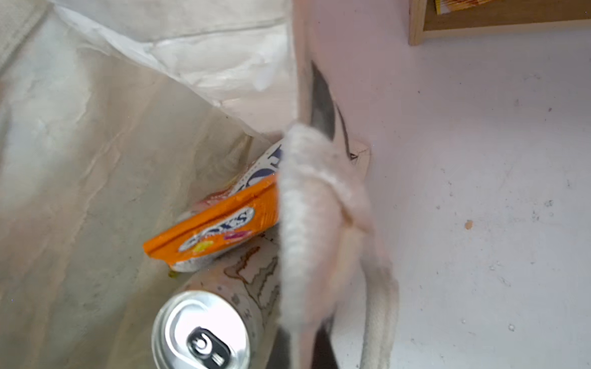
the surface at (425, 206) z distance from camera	30 cm.
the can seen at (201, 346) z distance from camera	19 cm.
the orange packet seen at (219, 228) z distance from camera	18 cm.
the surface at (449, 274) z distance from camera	29 cm.
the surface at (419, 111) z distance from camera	31 cm.
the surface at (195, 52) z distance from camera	13 cm.
